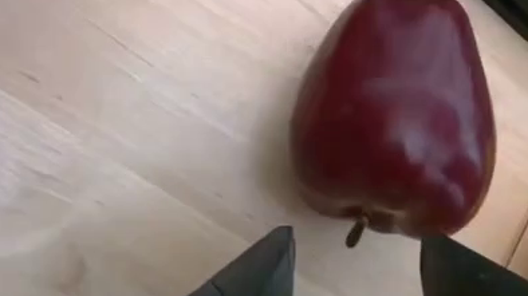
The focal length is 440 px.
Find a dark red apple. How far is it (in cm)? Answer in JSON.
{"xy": [393, 129], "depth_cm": 12.8}
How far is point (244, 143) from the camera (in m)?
0.171
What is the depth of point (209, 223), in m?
0.164
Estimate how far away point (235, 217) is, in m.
0.168
